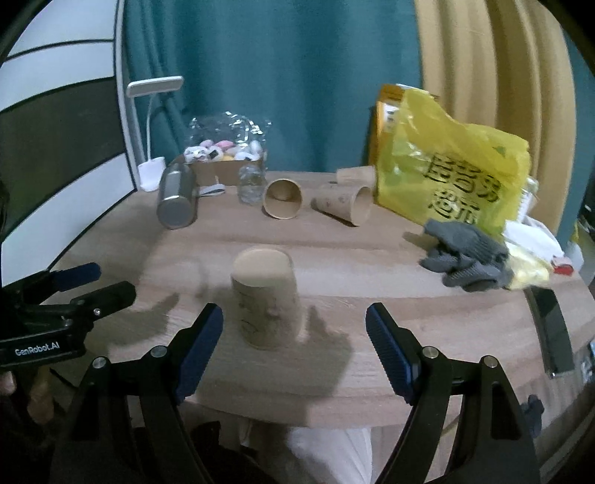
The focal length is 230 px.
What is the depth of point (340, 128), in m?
0.53
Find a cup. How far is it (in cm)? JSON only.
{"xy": [263, 278], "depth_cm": 17.8}
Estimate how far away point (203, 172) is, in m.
0.52
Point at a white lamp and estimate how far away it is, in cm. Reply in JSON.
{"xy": [149, 170], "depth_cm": 55.4}
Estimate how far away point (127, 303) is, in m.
0.13
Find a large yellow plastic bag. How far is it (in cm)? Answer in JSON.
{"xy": [443, 168], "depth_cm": 34.9}
